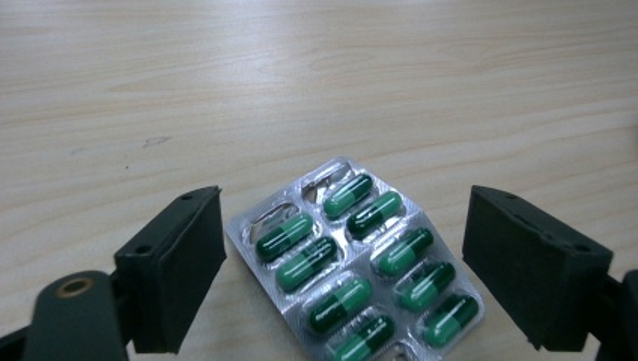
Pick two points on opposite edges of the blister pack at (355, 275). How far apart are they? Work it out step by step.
True size ≈ 5.6 cm
Endpoints: (287, 321), (432, 224)
Size in pixels = √((432 − 287)² + (321 − 224)²) = 174 px
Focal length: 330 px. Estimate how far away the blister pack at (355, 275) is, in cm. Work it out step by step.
Distance = focal length × true size ÷ size in pixels = 330 × 5.6 ÷ 174 = 10.6 cm
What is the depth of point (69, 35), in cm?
17.6
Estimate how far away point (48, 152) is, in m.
0.137
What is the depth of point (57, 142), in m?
0.140
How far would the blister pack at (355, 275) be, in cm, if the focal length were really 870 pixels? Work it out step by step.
Distance = focal length × true size ÷ size in pixels = 870 × 5.6 ÷ 174 = 28.0 cm
